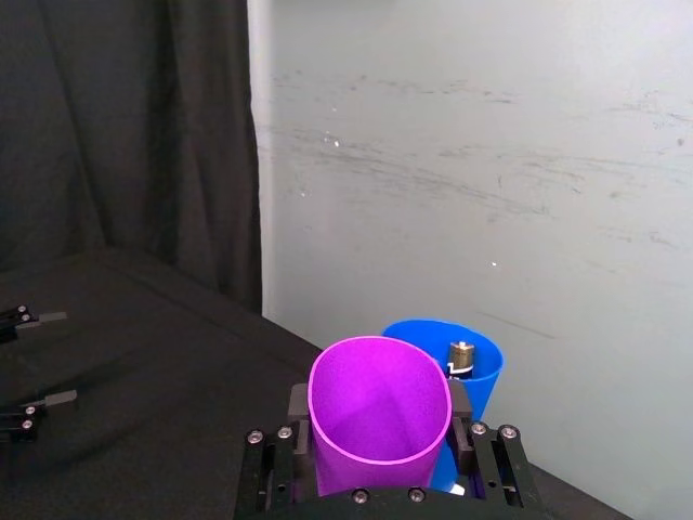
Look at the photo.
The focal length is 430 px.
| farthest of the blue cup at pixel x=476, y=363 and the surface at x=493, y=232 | the surface at x=493, y=232 |
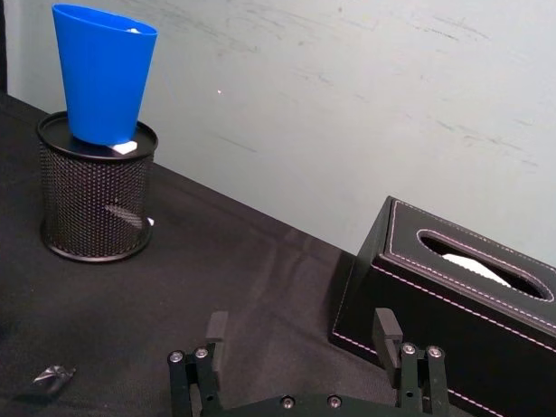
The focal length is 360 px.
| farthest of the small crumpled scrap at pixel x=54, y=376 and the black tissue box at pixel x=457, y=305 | the black tissue box |
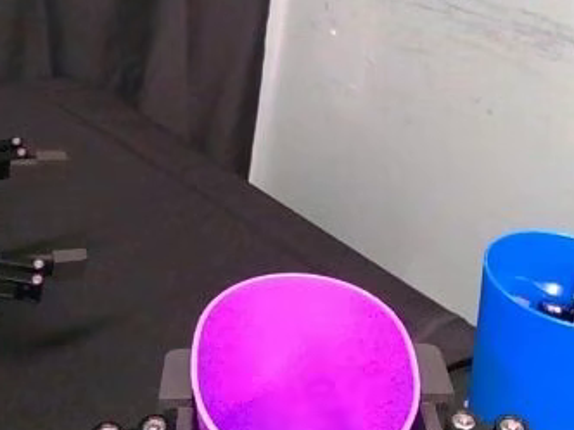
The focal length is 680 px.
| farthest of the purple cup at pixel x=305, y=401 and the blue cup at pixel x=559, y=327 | the blue cup |
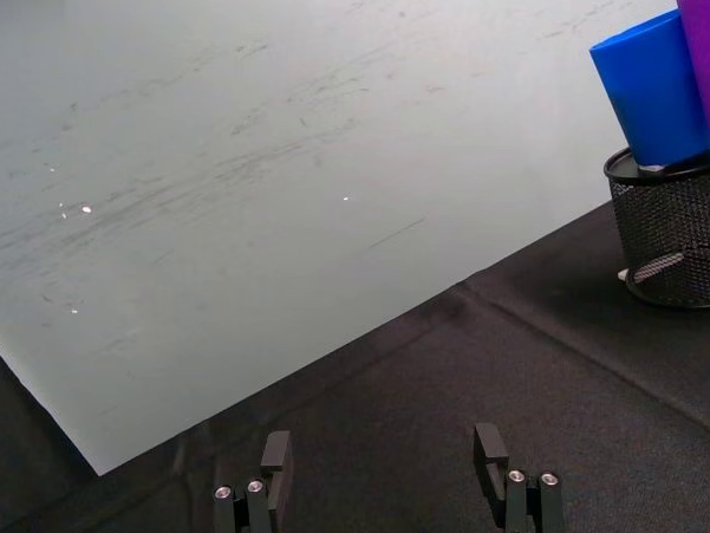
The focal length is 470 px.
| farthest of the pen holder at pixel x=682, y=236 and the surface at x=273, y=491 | the pen holder at pixel x=682, y=236 |
